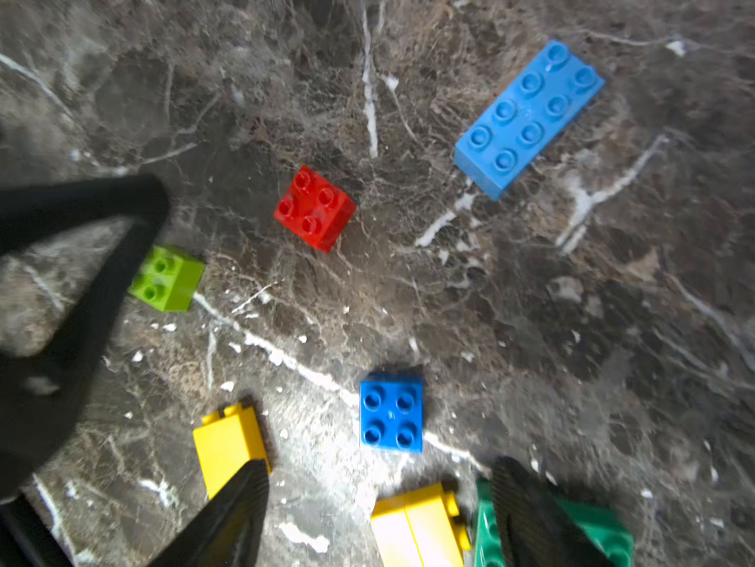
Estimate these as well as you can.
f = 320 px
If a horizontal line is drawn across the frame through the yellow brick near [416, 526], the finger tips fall above it.
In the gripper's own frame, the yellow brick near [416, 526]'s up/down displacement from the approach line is 3.1 in down.
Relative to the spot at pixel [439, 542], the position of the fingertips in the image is higher.
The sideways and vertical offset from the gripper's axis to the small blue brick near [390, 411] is 0.3 in to the right and 1.3 in down.
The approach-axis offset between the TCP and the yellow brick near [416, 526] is 1.2 in.
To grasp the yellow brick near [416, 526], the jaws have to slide right.
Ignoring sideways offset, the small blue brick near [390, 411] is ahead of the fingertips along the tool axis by 2.2 in.
